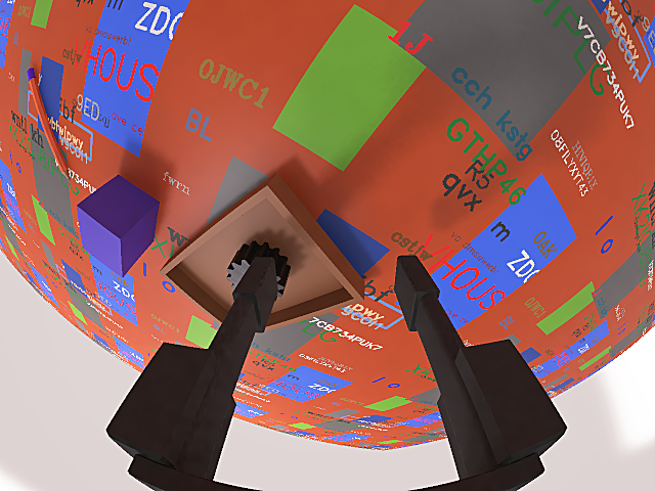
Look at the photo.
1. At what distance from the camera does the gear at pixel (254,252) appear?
16.0 centimeters
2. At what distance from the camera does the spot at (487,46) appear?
8.0 centimeters
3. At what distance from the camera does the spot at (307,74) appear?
10.3 centimeters
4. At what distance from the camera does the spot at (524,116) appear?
9.6 centimeters
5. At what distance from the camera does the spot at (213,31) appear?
8.9 centimeters
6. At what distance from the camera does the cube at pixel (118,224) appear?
12.6 centimeters
